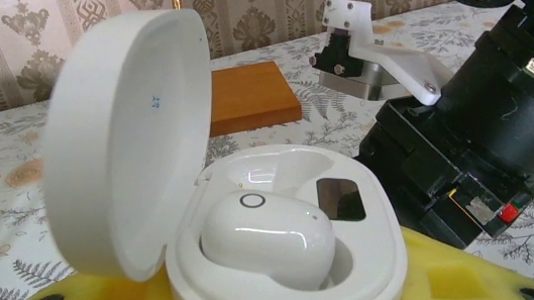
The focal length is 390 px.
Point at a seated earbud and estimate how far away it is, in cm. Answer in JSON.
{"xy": [278, 236], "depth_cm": 5.8}
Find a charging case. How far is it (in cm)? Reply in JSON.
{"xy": [128, 234], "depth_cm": 5.6}
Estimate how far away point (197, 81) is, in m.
0.092
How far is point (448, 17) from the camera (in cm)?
65.8
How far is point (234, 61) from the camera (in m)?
0.558
